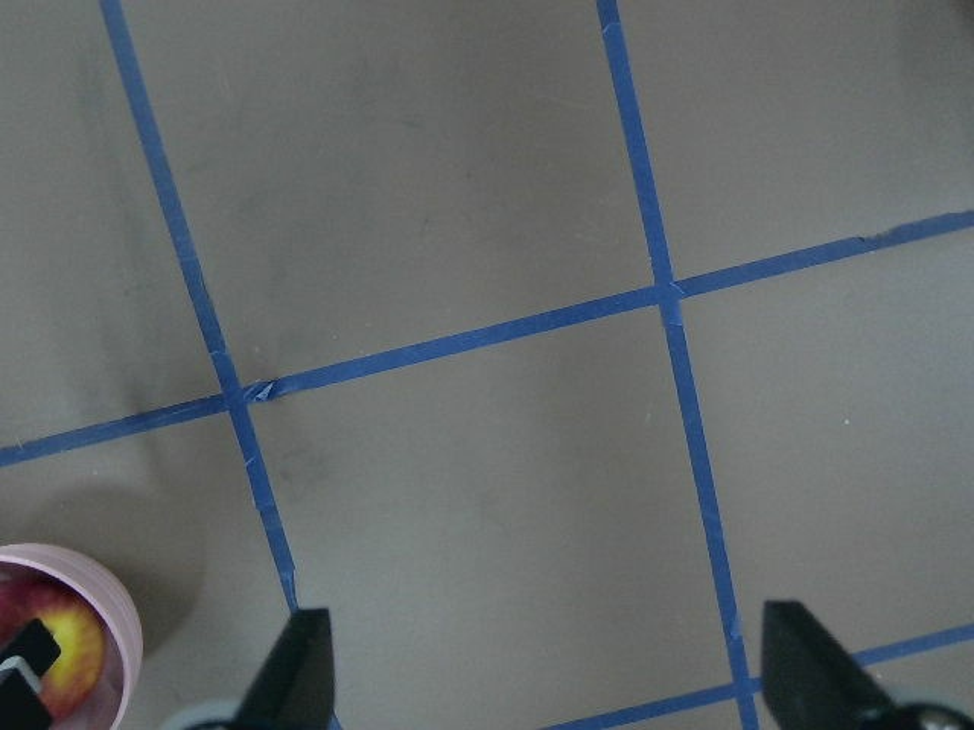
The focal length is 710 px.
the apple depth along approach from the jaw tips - 176 mm.
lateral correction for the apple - Left.
